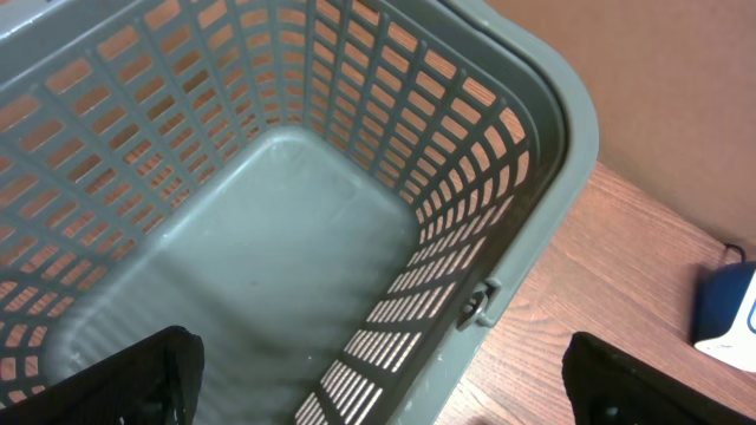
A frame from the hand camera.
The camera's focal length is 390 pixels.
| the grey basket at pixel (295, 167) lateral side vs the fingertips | Left. |
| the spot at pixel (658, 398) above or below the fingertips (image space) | Below. |
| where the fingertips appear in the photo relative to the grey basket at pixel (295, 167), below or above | Below. |
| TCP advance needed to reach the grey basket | 0.375 metres. |
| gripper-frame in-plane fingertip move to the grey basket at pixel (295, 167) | 0.102 metres to the left / 0.083 metres down. |
